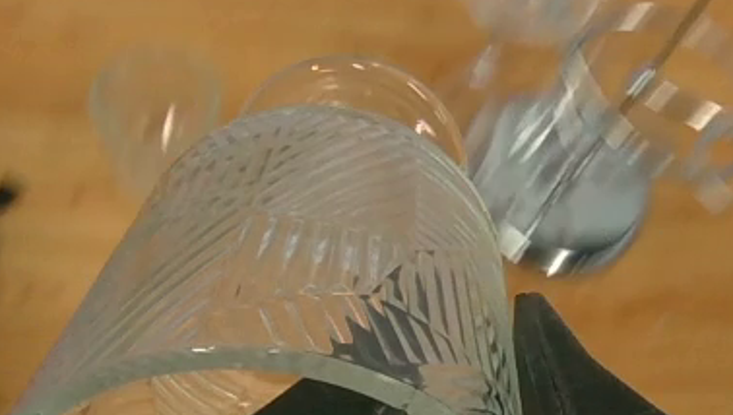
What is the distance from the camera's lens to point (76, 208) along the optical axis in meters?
0.569

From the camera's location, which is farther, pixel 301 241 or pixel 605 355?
pixel 605 355

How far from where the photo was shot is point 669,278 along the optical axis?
598 millimetres

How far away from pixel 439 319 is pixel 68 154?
0.520 m

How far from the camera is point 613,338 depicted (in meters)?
0.575

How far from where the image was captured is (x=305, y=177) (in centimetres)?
12.7

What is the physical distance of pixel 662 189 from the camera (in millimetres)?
626

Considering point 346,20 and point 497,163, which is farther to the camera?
point 346,20

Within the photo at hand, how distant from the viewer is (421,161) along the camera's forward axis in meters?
0.141

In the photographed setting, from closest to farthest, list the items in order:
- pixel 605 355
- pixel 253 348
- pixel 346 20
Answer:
pixel 253 348
pixel 605 355
pixel 346 20

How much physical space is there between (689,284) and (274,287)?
0.556 metres

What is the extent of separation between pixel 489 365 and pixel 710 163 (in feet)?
1.945

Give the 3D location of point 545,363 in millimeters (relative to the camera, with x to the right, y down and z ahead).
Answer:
(22, 19, 100)

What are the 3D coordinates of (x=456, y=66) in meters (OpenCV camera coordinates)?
(0.071, -0.109, 0.646)

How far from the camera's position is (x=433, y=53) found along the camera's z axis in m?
0.648

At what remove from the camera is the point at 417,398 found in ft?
0.305

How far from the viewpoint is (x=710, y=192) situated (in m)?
0.625

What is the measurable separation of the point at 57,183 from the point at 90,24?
0.124 meters

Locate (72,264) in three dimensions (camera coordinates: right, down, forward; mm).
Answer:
(-182, 36, 554)

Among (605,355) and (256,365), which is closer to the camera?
(256,365)

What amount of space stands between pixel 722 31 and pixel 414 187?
0.645 m

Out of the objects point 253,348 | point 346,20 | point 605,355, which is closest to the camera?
point 253,348

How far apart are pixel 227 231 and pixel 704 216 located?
578mm
